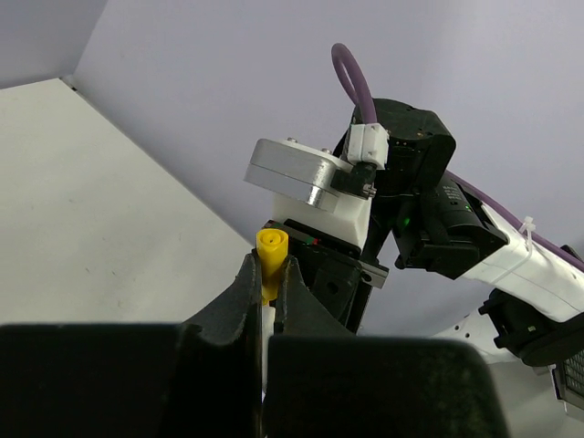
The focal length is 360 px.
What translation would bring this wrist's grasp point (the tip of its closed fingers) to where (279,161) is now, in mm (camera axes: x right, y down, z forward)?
(1, -46, 20)

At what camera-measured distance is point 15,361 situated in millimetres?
33

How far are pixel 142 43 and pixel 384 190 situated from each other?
0.62 metres

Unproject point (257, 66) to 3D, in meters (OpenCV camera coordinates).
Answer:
(-0.060, -0.282, 0.645)

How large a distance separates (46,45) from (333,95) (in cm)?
49.6

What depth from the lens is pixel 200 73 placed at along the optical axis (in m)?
0.67

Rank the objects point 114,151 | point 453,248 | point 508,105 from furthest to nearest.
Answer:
point 114,151
point 508,105
point 453,248

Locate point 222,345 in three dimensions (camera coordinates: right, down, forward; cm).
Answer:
(-0.8, 1.5, 4.2)

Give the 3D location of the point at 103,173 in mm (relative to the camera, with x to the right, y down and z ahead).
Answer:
(-325, -83, 616)

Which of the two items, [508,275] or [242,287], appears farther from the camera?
[508,275]

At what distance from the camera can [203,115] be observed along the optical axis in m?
0.71

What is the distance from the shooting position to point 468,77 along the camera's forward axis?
1.934 ft

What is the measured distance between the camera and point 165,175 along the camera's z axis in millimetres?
724

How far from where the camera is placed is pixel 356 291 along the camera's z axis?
8.78 inches

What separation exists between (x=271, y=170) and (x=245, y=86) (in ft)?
1.81

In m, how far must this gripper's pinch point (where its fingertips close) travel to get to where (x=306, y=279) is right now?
0.07

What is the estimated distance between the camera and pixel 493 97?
59.7 centimetres

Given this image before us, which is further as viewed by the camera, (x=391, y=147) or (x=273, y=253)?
(x=391, y=147)

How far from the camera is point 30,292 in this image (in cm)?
42.6

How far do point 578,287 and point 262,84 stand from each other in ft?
1.83

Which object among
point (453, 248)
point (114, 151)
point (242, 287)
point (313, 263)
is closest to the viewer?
point (242, 287)

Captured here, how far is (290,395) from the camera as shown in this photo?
31 mm

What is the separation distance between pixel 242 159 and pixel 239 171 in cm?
2.8

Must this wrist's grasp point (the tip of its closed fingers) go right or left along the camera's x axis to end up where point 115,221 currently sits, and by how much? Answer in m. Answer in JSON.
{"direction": "left", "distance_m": 0.277}

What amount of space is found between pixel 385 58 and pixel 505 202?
0.36 metres

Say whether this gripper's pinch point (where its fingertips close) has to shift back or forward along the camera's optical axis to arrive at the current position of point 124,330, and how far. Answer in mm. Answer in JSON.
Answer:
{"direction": "back", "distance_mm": 114}

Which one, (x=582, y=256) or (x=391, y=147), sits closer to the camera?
(x=391, y=147)
